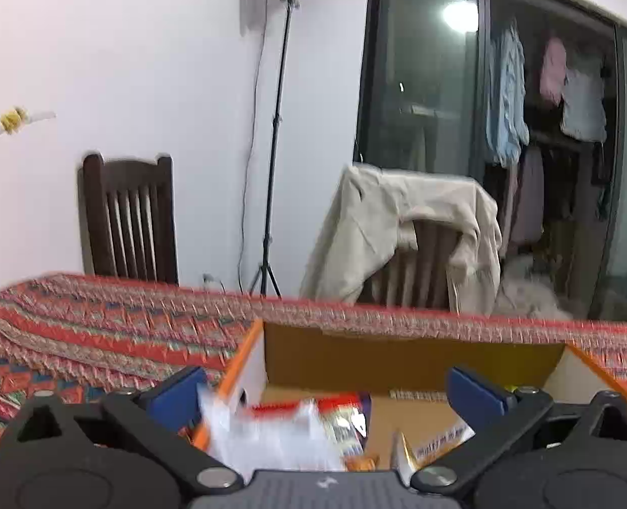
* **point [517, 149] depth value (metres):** 2.265
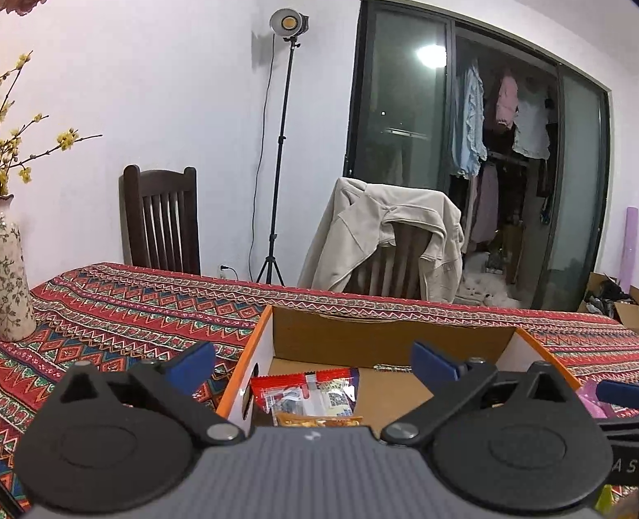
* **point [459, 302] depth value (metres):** 2.699
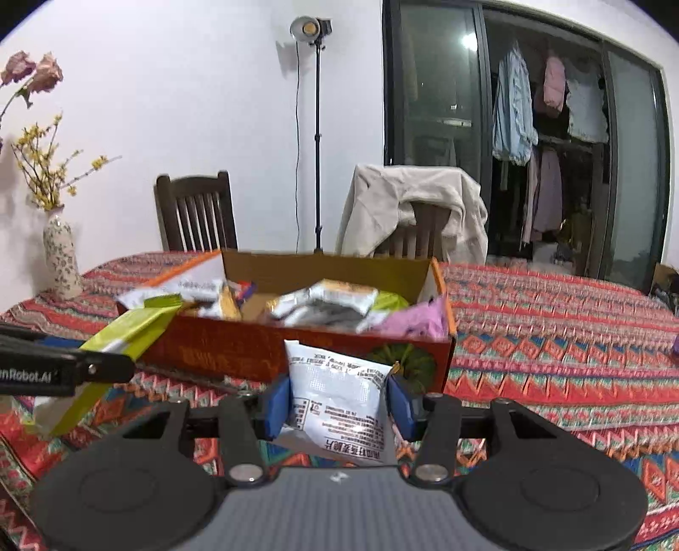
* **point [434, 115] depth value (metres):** 1.723
